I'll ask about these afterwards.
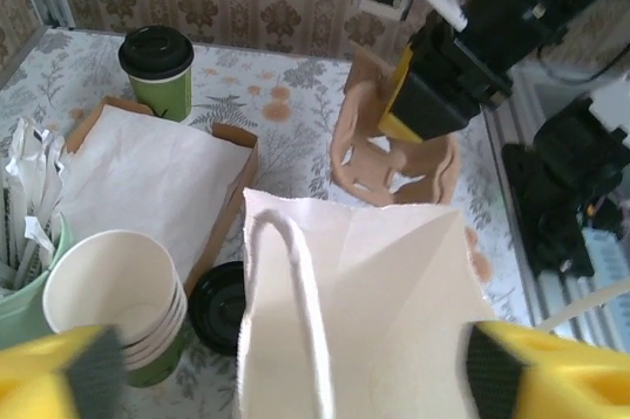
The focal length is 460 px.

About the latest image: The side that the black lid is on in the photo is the left.
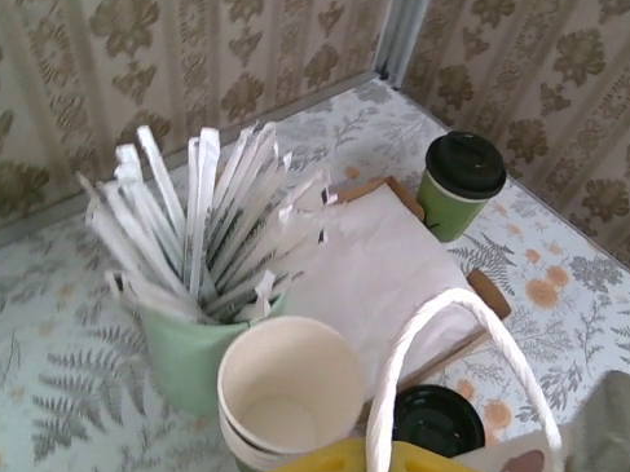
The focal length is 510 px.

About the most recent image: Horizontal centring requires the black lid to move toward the left.
